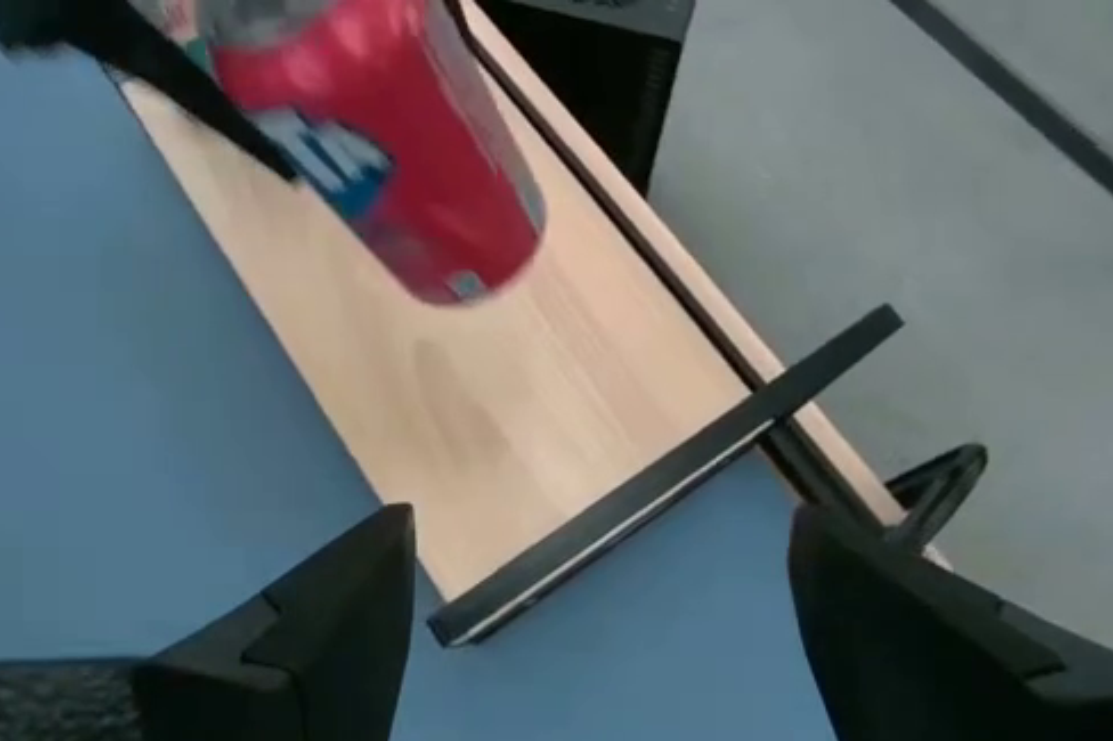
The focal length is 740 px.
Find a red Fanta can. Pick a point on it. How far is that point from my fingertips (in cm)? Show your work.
Where the fingertips would meet: pixel (615, 541), depth ≈ 10.9 cm
Red Fanta can: pixel (347, 71), depth ≈ 18.8 cm
Forward = object depth − fingertip depth = 18.8 − 10.9 = 7.9 cm
Right of the fingertips ≈ -6.0 cm
Down from the fingertips ≈ -10.6 cm
Total distance = √(forward² + right² + down²) = √(7.9² + (-6.0)² + (-10.6)²) = 14.5 cm
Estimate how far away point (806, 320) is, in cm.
140.1
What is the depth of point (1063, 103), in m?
1.584
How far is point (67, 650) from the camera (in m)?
0.391
